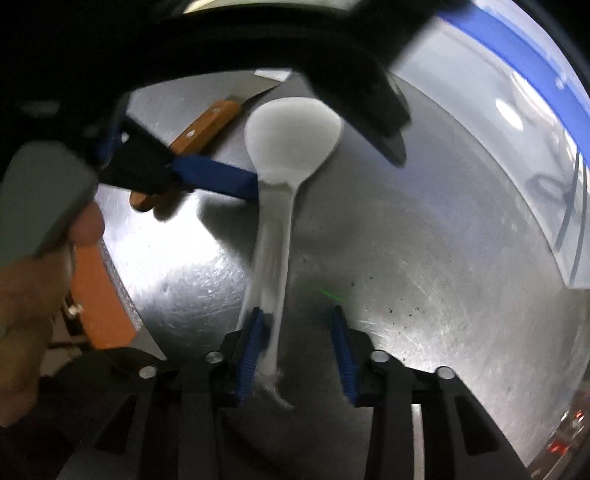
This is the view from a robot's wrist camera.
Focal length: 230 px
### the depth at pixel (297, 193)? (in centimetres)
about 14.5 cm

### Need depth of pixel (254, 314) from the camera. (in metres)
about 0.117 m

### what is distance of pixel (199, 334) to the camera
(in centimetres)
about 13.7 cm

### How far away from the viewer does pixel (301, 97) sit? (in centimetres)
about 15.5 cm

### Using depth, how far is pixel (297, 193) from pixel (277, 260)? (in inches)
about 1.8 in

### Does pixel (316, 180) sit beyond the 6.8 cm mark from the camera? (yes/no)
yes

